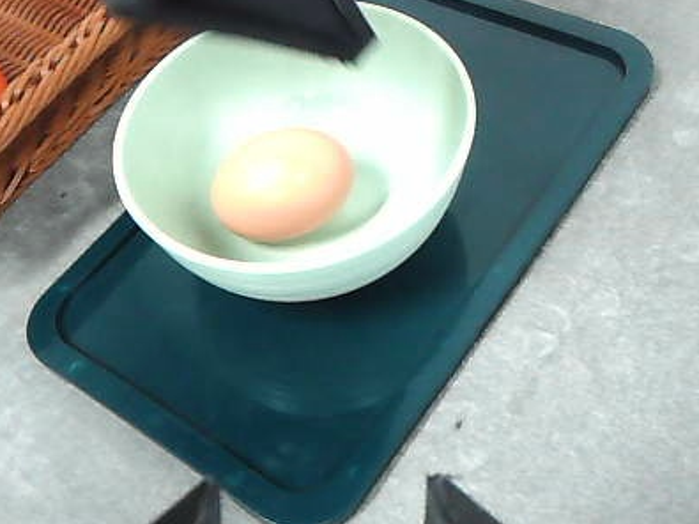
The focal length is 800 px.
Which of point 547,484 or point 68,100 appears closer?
point 547,484

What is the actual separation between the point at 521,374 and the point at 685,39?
0.191 metres

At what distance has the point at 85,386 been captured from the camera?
308 mm

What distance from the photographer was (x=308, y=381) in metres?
0.302

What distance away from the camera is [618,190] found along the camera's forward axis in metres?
0.340

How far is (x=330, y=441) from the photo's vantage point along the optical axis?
0.286 meters

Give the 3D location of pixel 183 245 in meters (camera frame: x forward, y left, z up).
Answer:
(0.271, 0.057, 0.006)

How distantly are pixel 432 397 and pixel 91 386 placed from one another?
133mm

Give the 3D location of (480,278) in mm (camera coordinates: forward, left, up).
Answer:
(319, -52, -7)

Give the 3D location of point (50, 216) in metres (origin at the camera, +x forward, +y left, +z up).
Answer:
(0.370, 0.139, 0.021)

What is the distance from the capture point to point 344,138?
1.135 ft

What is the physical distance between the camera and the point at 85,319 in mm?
330

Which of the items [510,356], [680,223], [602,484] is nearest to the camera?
[602,484]

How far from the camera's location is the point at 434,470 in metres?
0.280

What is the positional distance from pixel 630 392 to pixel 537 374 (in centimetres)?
3.3

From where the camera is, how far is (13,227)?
1.211 feet

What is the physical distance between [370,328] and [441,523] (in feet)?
0.675

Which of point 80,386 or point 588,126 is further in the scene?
point 588,126

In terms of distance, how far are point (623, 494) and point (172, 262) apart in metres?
0.200

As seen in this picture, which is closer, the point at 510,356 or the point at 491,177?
the point at 510,356

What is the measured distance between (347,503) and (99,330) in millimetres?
130

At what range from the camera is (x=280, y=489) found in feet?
0.903

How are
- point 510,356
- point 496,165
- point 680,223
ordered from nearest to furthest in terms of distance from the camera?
point 510,356 → point 680,223 → point 496,165
